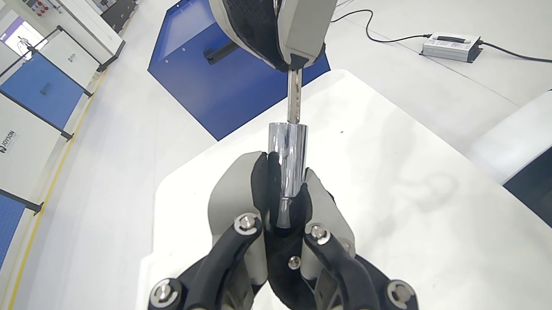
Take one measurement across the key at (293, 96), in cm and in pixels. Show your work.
Physical span ≈ 2.4 cm
Edge pixels: (292, 122), (295, 71)
Span in the image = √((295 - 292)² + (122 - 71)²) = 51 px
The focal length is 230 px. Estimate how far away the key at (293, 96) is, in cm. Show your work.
Distance = focal length × physical span / span in the image = 230 × 2.4 / 51 = 10.8 cm
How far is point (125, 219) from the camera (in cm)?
166.9
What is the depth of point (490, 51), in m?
1.14
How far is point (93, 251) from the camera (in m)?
1.62
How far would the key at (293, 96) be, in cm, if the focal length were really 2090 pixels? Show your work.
Distance = focal length × physical span / span in the image = 2090 × 2.4 / 51 = 98.4 cm
